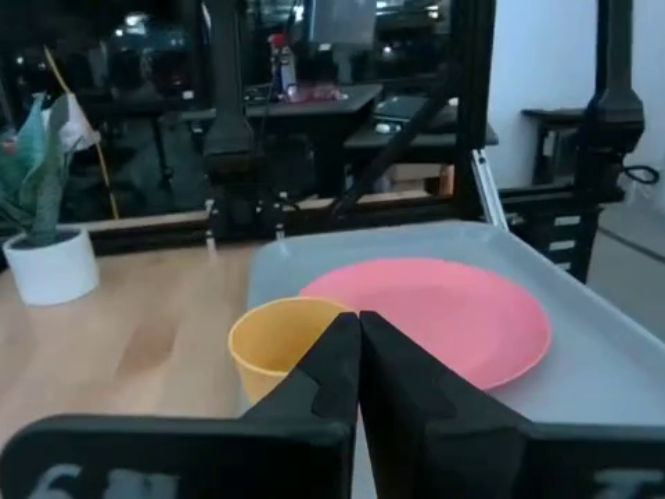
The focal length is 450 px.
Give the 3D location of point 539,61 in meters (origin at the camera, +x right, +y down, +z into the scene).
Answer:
(1.486, -1.350, 3.274)

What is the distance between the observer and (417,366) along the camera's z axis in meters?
0.08

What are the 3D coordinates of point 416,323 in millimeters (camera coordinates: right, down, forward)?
(83, 74, 449)

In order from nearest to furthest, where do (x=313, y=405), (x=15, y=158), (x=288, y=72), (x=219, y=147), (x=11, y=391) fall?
(x=313, y=405) → (x=11, y=391) → (x=15, y=158) → (x=219, y=147) → (x=288, y=72)

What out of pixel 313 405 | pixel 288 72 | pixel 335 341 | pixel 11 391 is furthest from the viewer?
pixel 288 72

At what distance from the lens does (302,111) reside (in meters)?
1.05

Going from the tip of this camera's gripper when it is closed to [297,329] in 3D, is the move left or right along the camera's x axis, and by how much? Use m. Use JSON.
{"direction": "left", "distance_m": 0.029}

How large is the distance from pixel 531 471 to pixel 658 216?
12.049ft

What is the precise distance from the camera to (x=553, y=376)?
0.38 meters

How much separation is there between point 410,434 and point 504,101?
12.358 feet

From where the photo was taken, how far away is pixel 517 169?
358.7 centimetres

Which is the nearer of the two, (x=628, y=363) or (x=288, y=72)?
(x=628, y=363)

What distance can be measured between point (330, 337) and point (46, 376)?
42.0 cm

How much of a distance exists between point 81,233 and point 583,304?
1.867 feet

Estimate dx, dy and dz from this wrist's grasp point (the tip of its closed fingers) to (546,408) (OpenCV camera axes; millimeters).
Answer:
(156, 100, 233)

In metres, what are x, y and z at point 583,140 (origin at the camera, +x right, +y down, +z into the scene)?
(0.421, -0.183, 0.767)

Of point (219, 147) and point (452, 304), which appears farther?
point (219, 147)

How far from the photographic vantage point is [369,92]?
1.31 metres

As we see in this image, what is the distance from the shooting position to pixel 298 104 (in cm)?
110.2

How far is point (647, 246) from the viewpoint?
8.581ft

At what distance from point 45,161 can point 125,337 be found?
0.22 metres

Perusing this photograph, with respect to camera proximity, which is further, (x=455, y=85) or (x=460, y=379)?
(x=455, y=85)

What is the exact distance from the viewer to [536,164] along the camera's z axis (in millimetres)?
3555

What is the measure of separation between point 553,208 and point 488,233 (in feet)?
0.67

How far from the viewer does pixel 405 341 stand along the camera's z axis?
0.288ft

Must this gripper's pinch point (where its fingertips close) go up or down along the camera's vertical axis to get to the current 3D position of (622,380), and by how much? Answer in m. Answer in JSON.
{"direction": "down", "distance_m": 0.086}

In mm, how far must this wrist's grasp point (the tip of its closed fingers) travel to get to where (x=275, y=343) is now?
185
